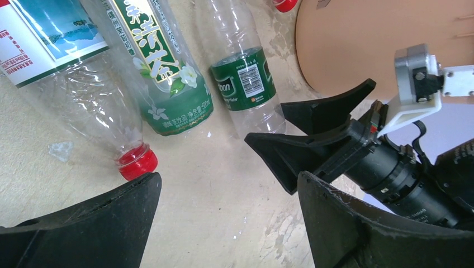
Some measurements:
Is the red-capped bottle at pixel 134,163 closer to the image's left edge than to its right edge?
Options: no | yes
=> yes
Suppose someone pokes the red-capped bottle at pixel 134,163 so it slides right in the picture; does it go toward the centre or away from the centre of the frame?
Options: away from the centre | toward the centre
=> toward the centre
